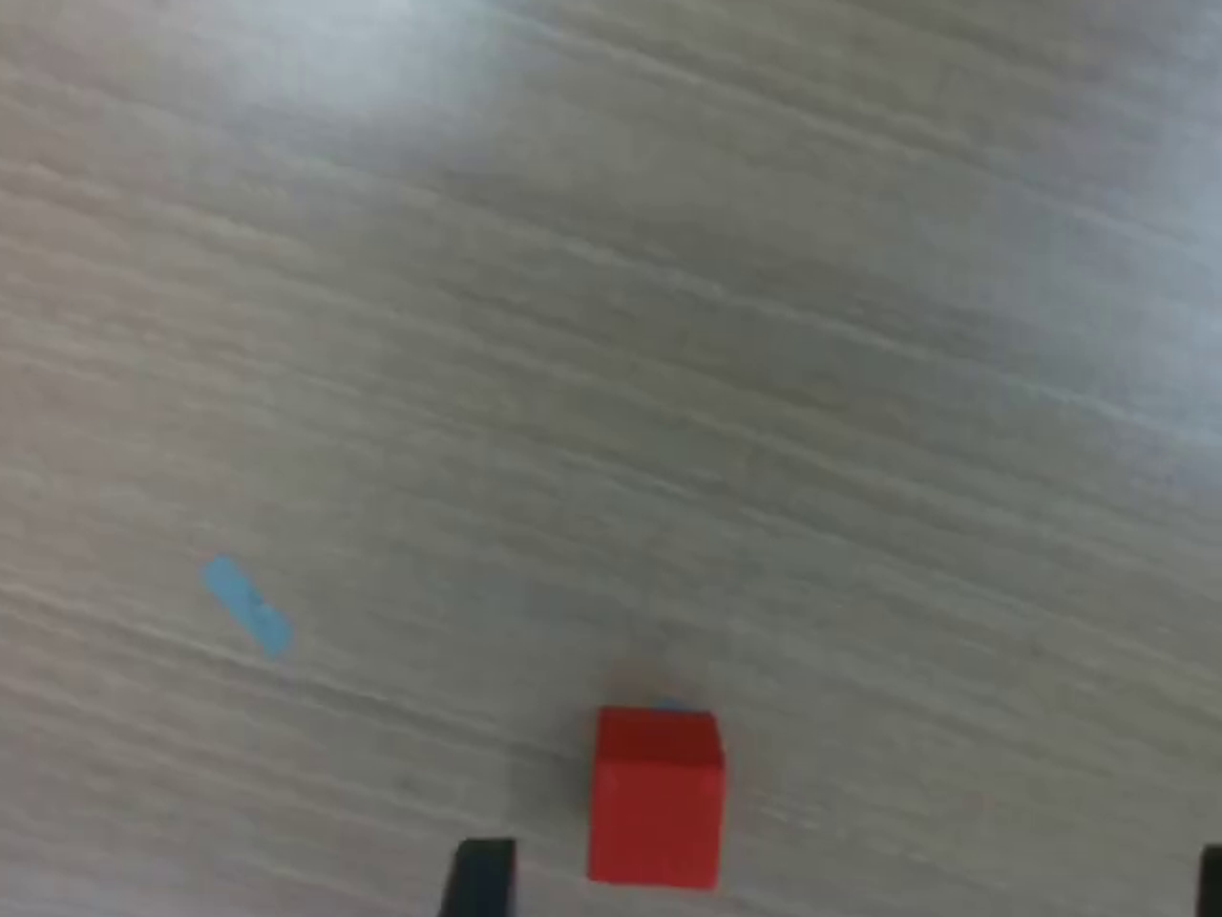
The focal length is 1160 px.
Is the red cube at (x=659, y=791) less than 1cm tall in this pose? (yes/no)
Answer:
No.
